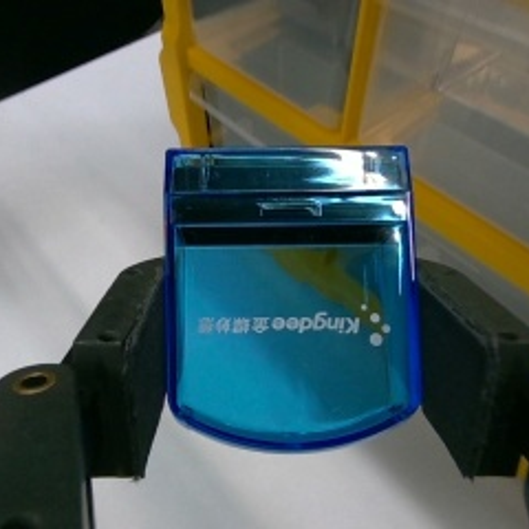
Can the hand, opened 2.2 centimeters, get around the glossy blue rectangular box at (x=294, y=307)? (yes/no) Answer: No
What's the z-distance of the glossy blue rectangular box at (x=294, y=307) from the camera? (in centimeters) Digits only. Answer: 8.7
